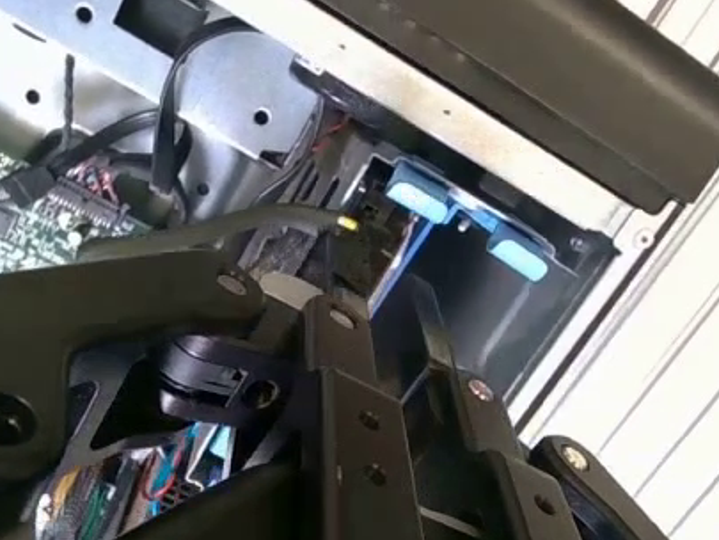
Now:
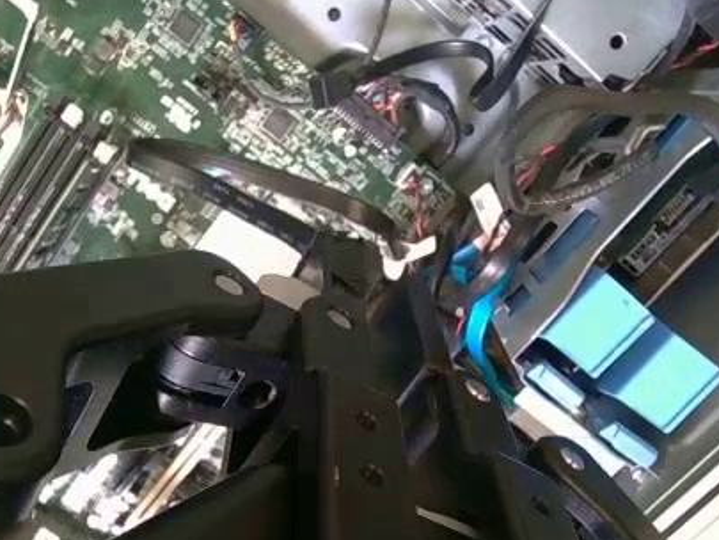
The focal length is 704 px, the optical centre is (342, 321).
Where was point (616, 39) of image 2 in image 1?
[261, 115]
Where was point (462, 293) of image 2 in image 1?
hidden
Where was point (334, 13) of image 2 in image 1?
[33, 96]
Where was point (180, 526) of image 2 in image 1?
on the gripper
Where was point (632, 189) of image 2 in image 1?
hidden
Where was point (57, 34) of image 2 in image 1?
out of view
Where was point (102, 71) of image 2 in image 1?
out of view
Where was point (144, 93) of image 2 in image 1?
out of view
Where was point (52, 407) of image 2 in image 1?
on the gripper
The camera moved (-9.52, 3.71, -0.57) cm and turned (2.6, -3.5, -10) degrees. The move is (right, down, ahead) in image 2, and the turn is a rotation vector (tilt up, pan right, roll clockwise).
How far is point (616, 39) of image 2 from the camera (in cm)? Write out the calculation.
Same point in image 1: (261, 115)
Lens distortion: small
Without the rotation = (261, 115) rotated by (-2.6, 3.5, 10) degrees = (338, 143)
Disparity in x = 338 - 616 = -278 px
Pixels from centre = 338 - 342 = -4 px
Depth = (focal length × move right - pixels from centre × move ahead) / disparity = (704 × (-9.52) - (-4) × (-0.57)) / (-278) = (-6702.08 - 2.28) / (-278) = -6704.36 / (-278) = 24.1 cm
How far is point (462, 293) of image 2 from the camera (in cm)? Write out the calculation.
Same point in image 1: hidden, so can't triangulate
Depth ≈ 25.8 cm
